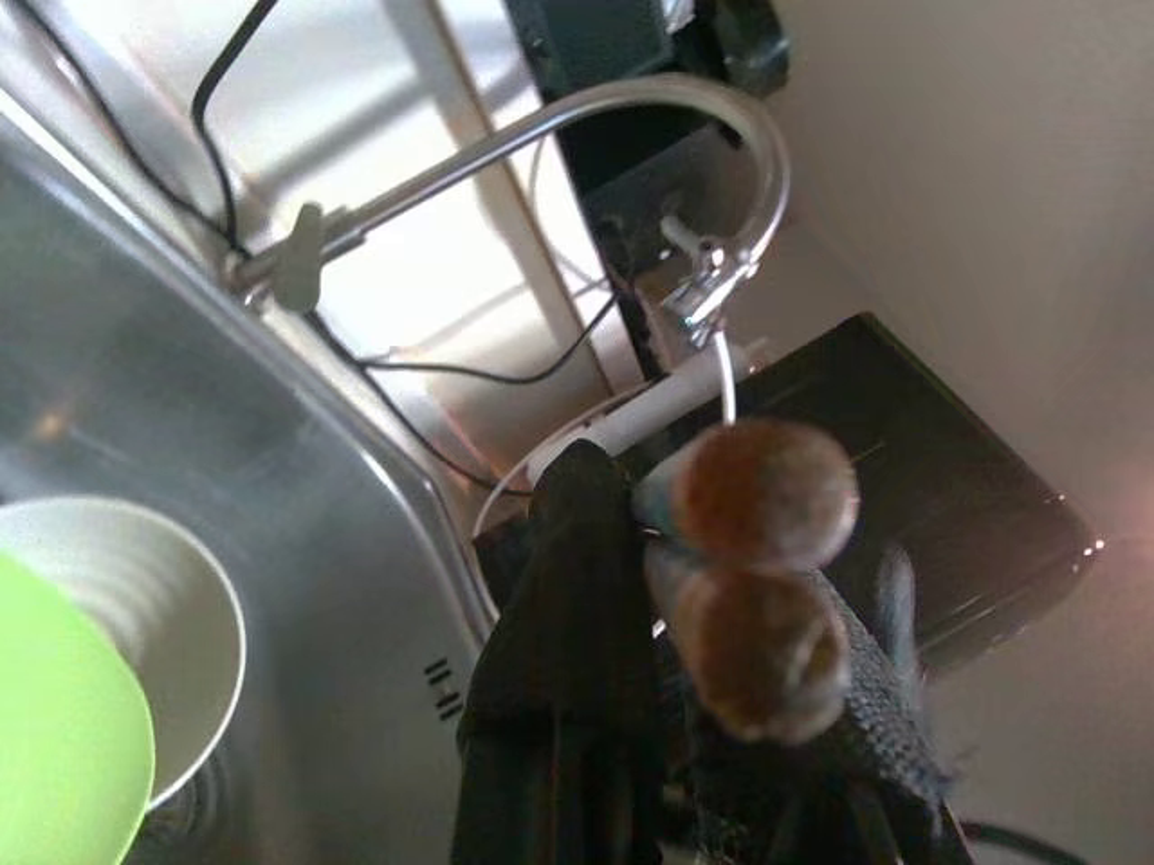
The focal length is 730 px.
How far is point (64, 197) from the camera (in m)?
0.34
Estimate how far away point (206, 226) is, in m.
0.46
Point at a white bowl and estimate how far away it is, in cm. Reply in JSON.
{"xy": [163, 631], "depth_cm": 41.0}
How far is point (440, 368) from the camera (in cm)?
62.3
